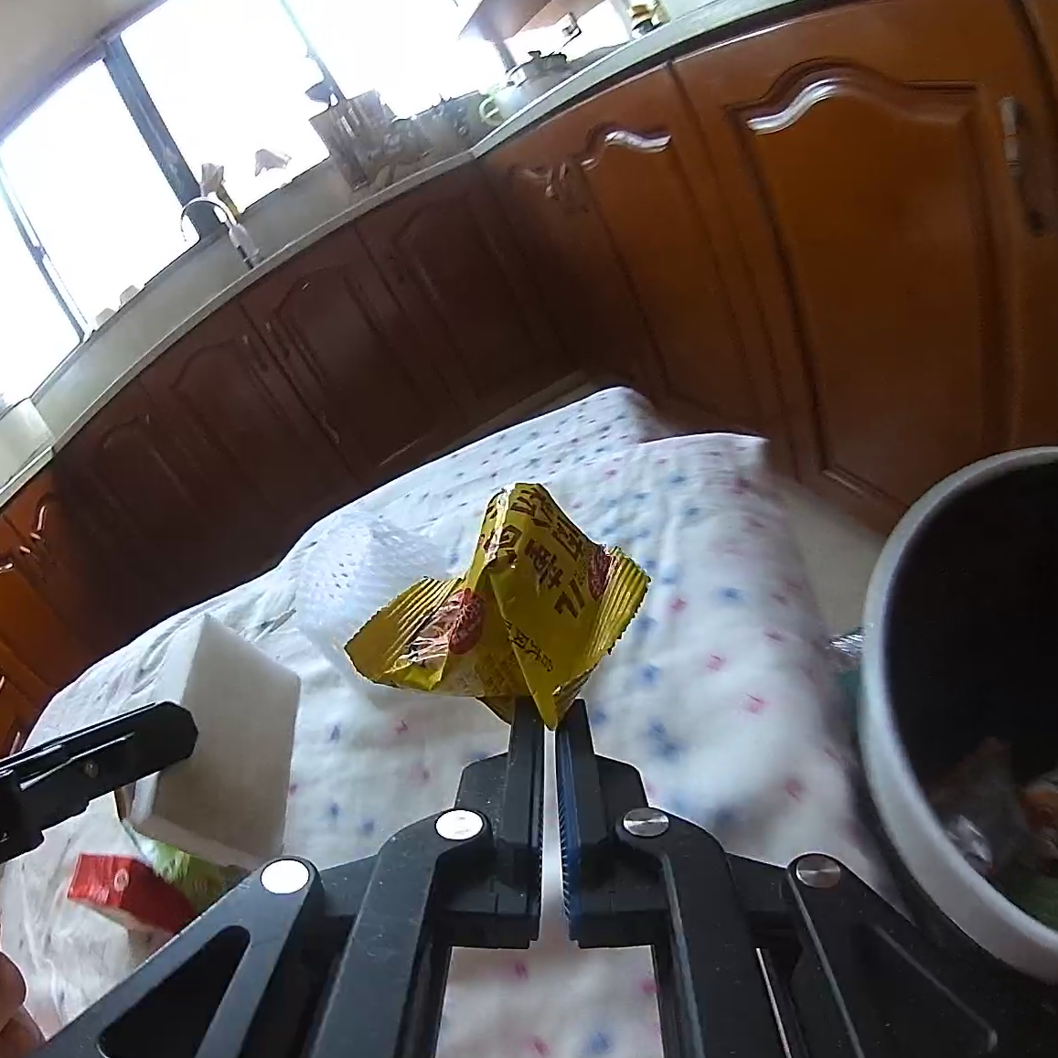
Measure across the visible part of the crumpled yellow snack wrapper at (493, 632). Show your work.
Real span ≈ 5.1 cm
Endpoints: (443, 694), (578, 529)
Span in the image = √((578 − 443)² + (694 − 529)²) = 213 px
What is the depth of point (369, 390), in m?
1.389
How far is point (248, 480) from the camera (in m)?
1.378
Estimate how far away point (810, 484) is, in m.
0.817
